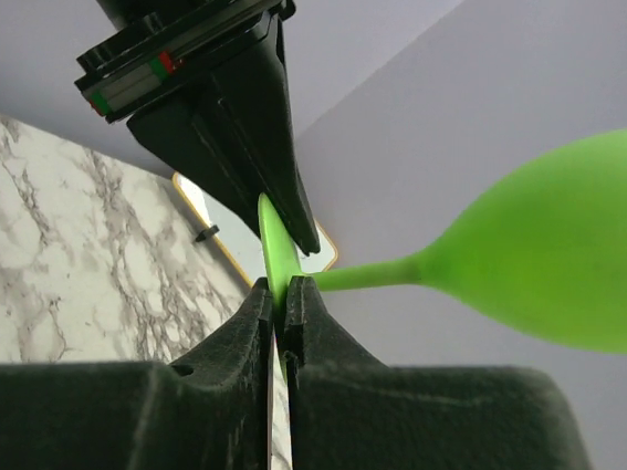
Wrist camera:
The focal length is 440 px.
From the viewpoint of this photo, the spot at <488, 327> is 29.4 inches away.
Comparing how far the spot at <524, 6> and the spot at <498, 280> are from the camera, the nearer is the spot at <498, 280>.
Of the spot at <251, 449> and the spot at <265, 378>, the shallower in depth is the spot at <251, 449>.
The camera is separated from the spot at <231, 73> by 5.3 inches.
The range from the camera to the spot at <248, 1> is 5.0 inches.
